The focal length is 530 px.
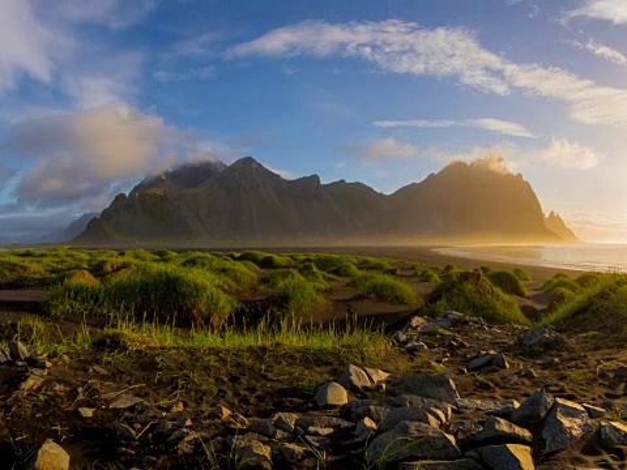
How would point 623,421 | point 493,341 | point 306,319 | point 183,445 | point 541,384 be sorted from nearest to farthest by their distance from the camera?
point 183,445
point 623,421
point 541,384
point 493,341
point 306,319

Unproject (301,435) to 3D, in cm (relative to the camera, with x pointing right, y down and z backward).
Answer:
(-10, 166, -435)

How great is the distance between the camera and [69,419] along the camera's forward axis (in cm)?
466

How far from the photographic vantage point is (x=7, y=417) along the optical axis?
4624 mm

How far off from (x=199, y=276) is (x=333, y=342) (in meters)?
11.1

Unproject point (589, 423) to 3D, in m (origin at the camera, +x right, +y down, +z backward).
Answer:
(2.37, 1.62, -4.47)

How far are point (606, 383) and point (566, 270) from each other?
2031 inches

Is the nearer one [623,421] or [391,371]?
[623,421]

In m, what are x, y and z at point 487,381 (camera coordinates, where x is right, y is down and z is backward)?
(2.13, 1.80, -6.38)

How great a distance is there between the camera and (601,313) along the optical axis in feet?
38.4

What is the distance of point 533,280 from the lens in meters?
41.1

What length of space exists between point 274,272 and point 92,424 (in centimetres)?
2018

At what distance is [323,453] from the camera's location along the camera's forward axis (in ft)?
13.2

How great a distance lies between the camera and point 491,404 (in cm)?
518

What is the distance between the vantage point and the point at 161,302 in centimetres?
1579

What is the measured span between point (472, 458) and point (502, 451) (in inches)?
8.8

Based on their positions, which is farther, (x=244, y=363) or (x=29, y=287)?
(x=29, y=287)

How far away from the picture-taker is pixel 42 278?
20606 millimetres

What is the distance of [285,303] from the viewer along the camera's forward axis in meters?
18.2

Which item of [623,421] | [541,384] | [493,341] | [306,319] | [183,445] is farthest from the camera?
[306,319]

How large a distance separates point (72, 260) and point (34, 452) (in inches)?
1208

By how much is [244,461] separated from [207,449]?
0.34 meters

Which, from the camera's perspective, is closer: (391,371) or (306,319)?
(391,371)
